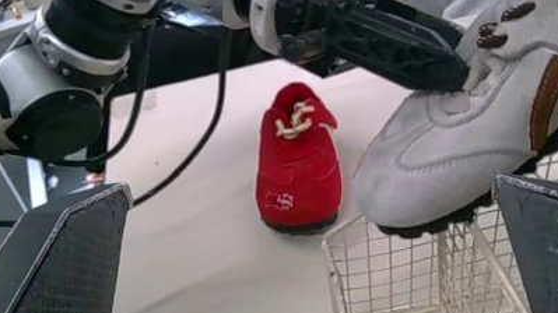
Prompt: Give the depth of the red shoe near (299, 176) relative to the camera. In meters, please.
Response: about 0.45 m

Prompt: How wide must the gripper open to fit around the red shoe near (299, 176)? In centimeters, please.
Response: about 7 cm

